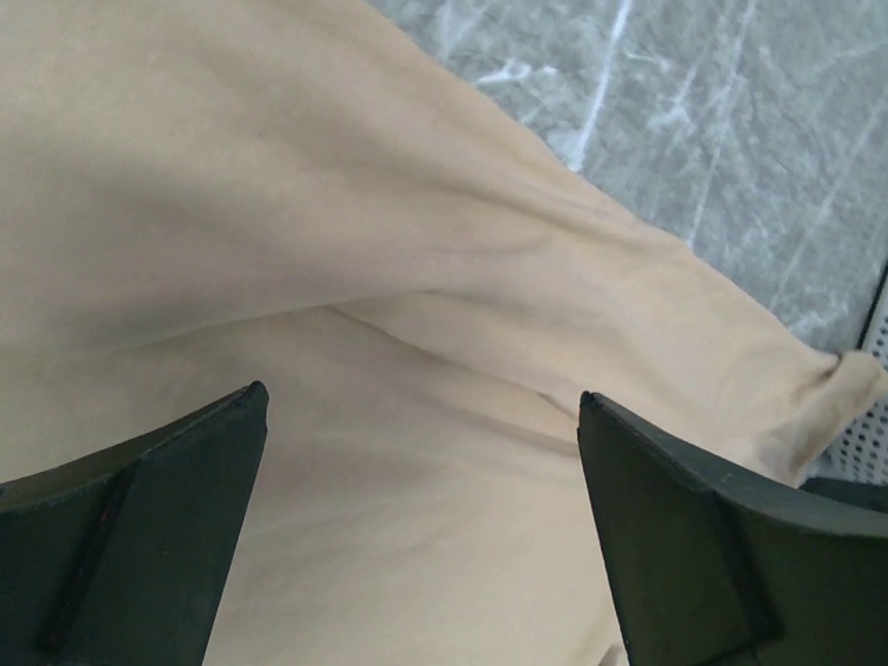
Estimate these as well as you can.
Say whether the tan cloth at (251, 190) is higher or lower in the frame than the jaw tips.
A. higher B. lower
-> A
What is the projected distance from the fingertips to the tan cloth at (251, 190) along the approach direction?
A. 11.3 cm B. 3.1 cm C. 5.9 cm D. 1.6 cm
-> C
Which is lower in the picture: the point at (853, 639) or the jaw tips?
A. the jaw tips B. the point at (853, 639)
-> B
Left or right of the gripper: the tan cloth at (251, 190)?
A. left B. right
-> A
